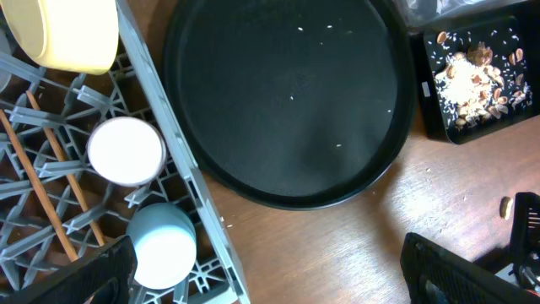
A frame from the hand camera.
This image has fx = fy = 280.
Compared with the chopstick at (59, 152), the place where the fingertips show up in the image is lower.
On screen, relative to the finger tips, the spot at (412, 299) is lower.
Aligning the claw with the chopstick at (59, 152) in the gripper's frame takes 0.230 m left and 0.058 m down.
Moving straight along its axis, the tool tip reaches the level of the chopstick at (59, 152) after 0.194 m.
